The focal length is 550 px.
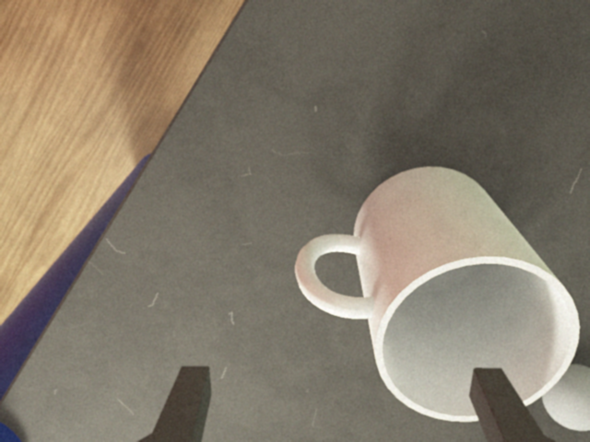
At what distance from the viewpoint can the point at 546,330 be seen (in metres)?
0.267

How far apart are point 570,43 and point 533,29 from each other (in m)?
0.023

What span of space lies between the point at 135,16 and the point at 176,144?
2.200 feet

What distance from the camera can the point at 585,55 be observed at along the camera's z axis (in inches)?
11.89

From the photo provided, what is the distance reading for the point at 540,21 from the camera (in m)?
0.295

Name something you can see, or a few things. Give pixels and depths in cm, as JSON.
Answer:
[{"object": "mug", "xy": [454, 303], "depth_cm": 34.3}, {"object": "ball", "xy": [571, 398], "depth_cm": 35.6}]

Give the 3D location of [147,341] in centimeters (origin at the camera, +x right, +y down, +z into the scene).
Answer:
(-10.3, 8.4, 38.5)

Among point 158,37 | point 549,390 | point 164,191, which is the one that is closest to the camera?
point 164,191

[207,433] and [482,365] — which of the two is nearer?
[482,365]

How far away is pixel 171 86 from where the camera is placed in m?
0.946

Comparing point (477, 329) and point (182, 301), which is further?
point (182, 301)

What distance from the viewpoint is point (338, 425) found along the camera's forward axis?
0.415 meters

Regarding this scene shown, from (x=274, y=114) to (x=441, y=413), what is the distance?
182 millimetres

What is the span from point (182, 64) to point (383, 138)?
27.12 inches

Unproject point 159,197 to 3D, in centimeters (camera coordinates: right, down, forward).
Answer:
(-8.4, -1.4, 34.0)

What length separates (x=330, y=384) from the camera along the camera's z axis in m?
0.399

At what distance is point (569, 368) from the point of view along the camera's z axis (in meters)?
0.369

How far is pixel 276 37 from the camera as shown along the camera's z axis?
0.984 feet
